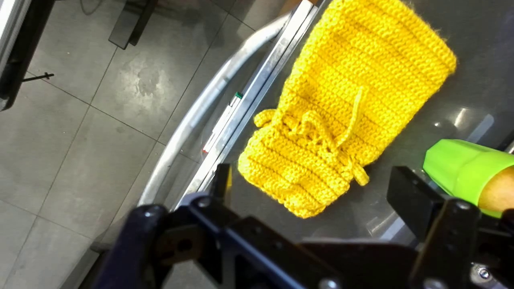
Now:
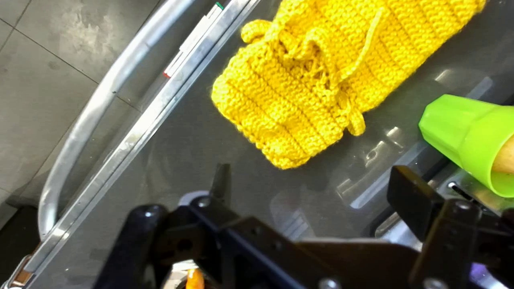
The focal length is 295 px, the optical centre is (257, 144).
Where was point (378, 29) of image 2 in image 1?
[362, 103]
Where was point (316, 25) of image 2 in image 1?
[310, 107]
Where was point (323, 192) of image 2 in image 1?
[345, 233]
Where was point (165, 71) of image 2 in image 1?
[204, 148]
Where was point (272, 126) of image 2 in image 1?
[288, 186]
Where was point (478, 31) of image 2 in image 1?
[461, 84]
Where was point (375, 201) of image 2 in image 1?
[397, 237]
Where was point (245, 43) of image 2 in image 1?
[258, 127]
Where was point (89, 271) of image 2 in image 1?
out of view
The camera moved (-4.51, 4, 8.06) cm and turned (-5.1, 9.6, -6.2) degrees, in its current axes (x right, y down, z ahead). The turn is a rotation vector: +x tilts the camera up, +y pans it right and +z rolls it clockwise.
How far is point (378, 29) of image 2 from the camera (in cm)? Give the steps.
Same point in image 1: (362, 103)
Lens distortion: small
Corrected for the turn = (362, 103) rotated by (5.1, -9.6, 6.2) degrees = (315, 87)
Disparity in x = 315 − 378 = -63 px
Pixels from centre = 315 − 257 = 58 px
Depth = (focal length × move right − pixels from centre × move ahead) ÷ disparity = (295 × (-4.51) − 58 × 8.06) ÷ (-63) = (-1330.45 − 467.48) ÷ (-63) = -1797.93 ÷ (-63) = 28.5 cm
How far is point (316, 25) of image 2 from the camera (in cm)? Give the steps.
Same point in image 1: (310, 107)
Lens distortion: small
Corrected for the turn = (310, 107) rotated by (5.1, -9.6, 6.2) degrees = (266, 84)
Disparity in y = 84 − 25 = 59 px
Pixels from centre = 84 − 144 = -60 px
Depth = (focal length × move down − pixels from centre × move ahead) ÷ disparity = (295 × 4 − (-60) × 8.06) ÷ 59 = (1180 − (-483.6)) ÷ 59 = 1663.6 ÷ 59 = 28.2 cm
